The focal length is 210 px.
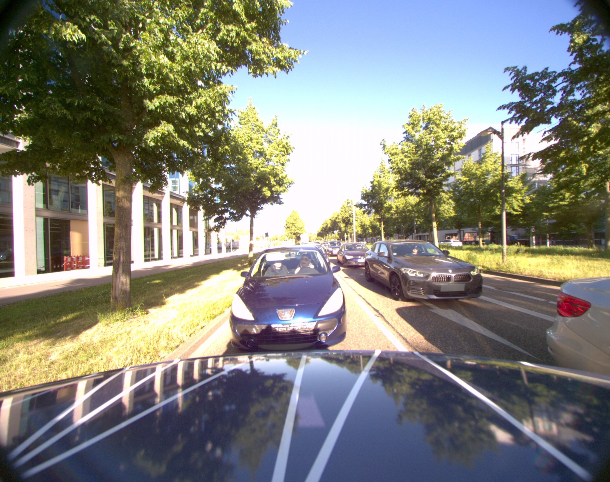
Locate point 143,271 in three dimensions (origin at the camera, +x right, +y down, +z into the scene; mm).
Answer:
(-10540, 1816, 13890)

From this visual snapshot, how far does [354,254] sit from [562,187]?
60.4 feet

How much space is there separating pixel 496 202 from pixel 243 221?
2563cm

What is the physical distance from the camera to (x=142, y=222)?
61.8 ft

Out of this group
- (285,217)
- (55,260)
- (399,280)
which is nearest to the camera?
(399,280)

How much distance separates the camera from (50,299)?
23.1 feet

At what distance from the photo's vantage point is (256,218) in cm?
1466

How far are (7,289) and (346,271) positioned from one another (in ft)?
47.0

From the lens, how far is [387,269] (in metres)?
5.76

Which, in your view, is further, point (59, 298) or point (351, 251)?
point (351, 251)

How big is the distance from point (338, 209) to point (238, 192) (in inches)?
2176

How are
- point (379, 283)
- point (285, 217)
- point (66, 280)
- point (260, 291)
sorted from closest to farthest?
point (260, 291) → point (379, 283) → point (66, 280) → point (285, 217)

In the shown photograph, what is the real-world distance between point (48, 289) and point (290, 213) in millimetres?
46945

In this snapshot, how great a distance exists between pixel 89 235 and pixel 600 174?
35.4 meters

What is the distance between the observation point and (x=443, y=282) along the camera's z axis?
175 inches

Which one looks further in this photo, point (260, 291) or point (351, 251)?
point (351, 251)

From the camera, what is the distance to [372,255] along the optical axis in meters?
7.65

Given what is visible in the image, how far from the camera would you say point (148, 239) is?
877 inches

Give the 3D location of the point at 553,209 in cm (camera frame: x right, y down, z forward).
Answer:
(2920, -404, 2530)

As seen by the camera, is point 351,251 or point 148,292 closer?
point 148,292

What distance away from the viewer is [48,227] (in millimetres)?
14945

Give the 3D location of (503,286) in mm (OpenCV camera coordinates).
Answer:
(6501, 1430, 7068)

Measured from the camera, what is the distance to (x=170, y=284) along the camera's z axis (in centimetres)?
889
